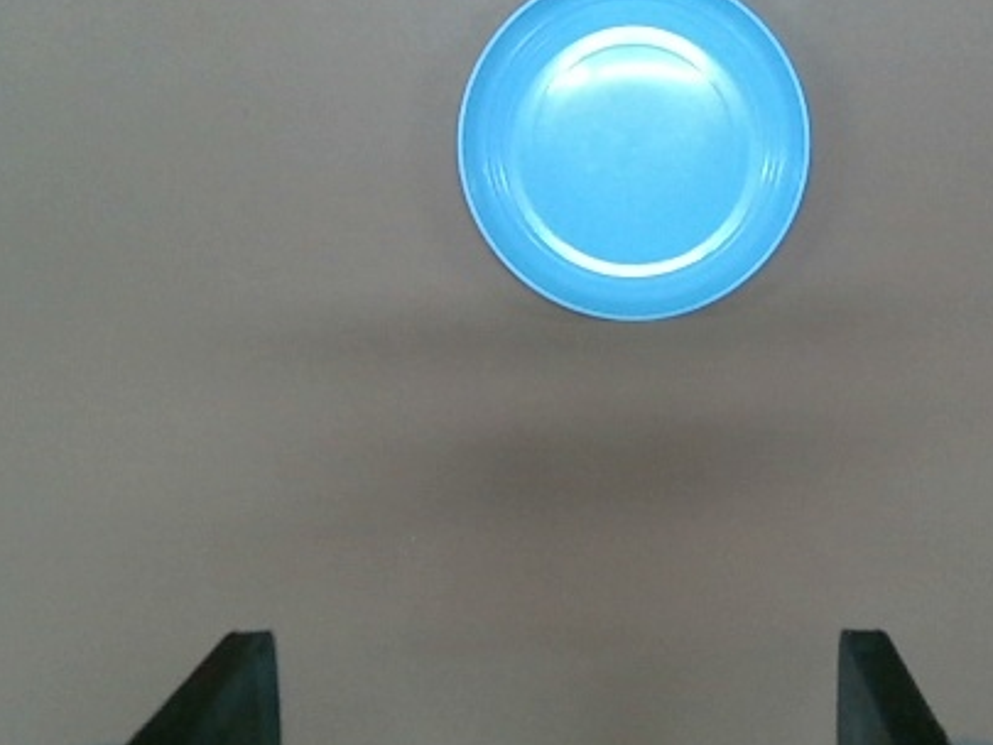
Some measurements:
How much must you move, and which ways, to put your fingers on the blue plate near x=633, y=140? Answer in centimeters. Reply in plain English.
About 1.7 cm to the right, 11.6 cm up and 39.9 cm forward.
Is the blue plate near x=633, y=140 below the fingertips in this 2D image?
No.
